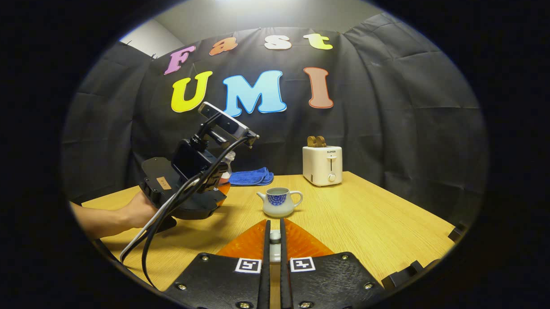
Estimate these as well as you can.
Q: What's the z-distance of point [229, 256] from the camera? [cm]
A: Around 7.1 centimetres
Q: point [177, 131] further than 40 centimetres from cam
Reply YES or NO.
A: YES
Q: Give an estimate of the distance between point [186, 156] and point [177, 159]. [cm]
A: Around 2.2 centimetres
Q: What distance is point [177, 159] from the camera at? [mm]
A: Around 176 millimetres
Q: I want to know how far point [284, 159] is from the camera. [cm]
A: Around 79.4 centimetres
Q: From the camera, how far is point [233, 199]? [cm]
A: Around 45.9 centimetres
